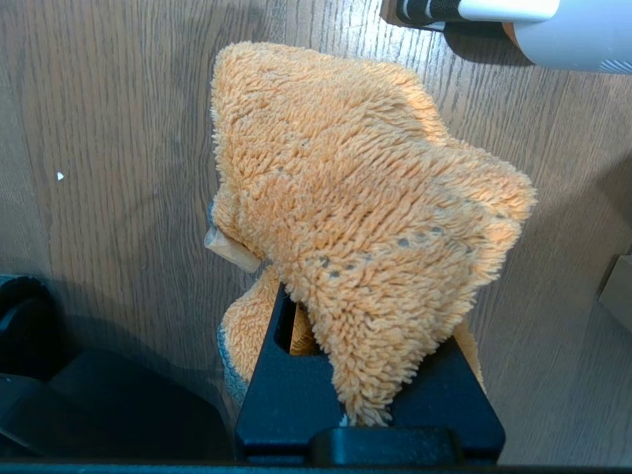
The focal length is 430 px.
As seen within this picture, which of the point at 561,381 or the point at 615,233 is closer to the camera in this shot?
the point at 615,233

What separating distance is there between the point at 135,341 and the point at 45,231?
16.0 centimetres

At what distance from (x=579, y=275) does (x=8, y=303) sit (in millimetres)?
597

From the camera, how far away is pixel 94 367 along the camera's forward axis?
1.407 feet

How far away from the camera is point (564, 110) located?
0.392 metres

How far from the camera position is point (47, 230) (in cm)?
44.2

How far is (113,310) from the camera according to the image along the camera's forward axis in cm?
48.2

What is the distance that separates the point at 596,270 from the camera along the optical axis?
465mm

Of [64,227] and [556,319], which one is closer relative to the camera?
[64,227]

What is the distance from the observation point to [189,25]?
360 mm

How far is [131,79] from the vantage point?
378 mm

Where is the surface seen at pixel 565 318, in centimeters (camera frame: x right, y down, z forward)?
(28.9, 9.5, 49.2)

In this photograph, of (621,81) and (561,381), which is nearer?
(621,81)

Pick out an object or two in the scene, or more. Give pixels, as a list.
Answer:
- fuzzy orange cloth [362,198]

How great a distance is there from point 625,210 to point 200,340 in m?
0.484

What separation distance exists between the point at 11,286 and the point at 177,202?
18.4cm

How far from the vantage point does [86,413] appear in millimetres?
340

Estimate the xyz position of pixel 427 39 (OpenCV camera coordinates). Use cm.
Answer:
(9.6, -17.1, 36.4)
